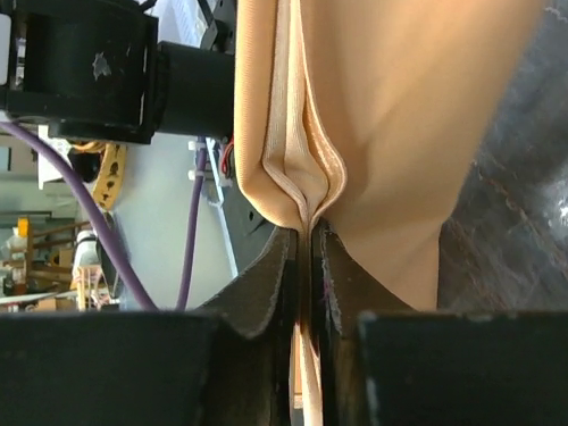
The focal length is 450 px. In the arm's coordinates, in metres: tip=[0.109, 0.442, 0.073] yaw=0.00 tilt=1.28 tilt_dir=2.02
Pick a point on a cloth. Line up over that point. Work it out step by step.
Cloth: at (390, 8)
Where the gripper would land: (433, 232)
Error right in the picture ≈ 0.042 m, ignoring height (the point only appears left of the landing spot because of the viewpoint)
Error up in the picture ≈ 0.061 m
Picture right, in the arm's axes = (cos(yaw), sin(yaw)) = (cos(0.00), sin(0.00)) = (1.000, 0.000)
Picture up, in the arm's axes = (-sin(yaw), cos(yaw)) = (0.000, 1.000)
Move = error right × picture right + error up × picture up = 0.042 × (1.000, 0.000) + 0.061 × (0.000, 1.000) = (0.042, 0.061) m
New position = tip + move = (0.109, 0.442) + (0.042, 0.061) = (0.151, 0.503) m
Length of the move = √(0.042² + 0.061²) = 0.074 m
Lined up already (within 0.02 m)? 0.074 ≥ 0.02, so no
